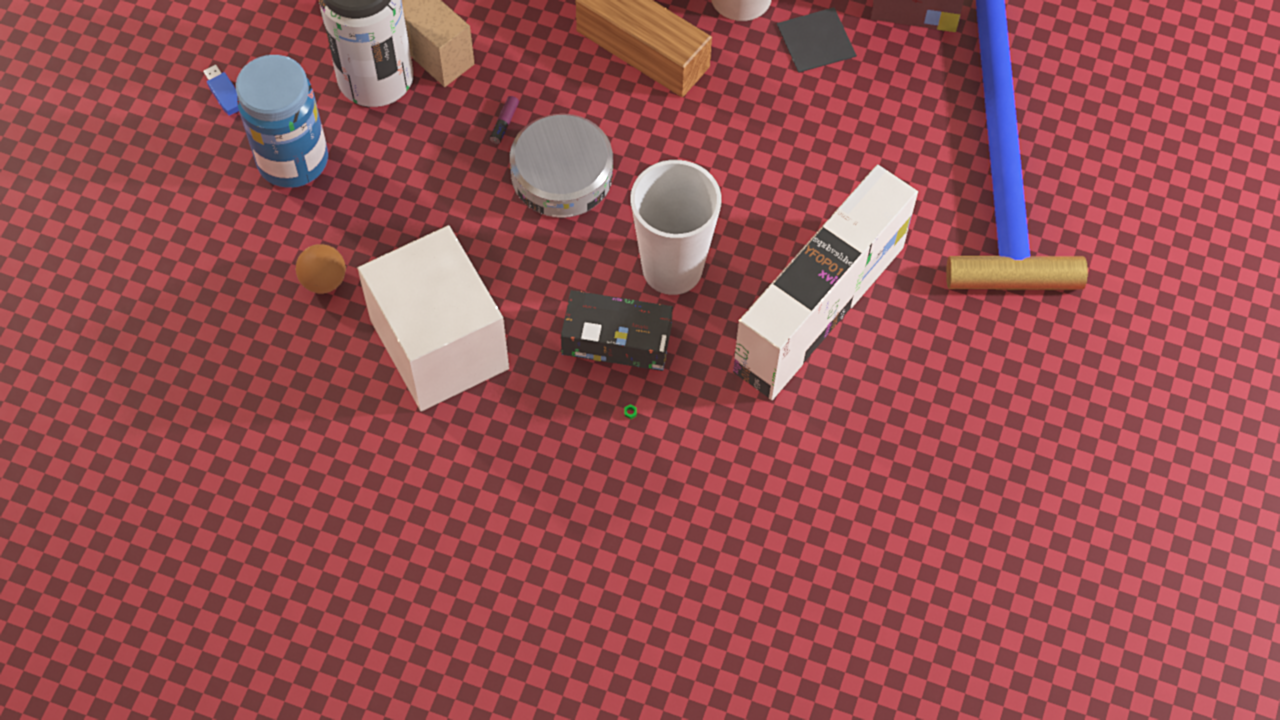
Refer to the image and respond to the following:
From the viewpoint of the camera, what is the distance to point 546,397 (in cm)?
154.5

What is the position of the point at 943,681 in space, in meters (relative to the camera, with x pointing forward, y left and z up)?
(1.445, -0.226, -0.239)

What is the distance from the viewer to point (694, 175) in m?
1.518

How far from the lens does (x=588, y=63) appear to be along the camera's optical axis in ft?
5.535

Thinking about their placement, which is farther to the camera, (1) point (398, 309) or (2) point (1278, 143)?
(2) point (1278, 143)

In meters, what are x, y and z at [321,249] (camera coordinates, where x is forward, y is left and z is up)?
(1.559, 0.256, 0.089)

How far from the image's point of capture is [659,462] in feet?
4.990

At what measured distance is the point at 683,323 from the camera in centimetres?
157.5

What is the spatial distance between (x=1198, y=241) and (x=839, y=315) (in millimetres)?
314

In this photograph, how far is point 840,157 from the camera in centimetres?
164.7

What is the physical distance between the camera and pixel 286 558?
148.3 centimetres

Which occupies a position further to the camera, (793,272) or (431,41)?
(431,41)

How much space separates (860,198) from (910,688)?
1.248 ft

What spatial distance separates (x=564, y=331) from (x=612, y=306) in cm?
4.4

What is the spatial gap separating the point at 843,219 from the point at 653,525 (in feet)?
0.920

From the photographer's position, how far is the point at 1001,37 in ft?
5.489

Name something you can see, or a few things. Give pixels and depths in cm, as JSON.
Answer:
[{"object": "box", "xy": [823, 282], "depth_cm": 148.9}, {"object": "tile", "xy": [816, 40], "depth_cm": 169.7}]
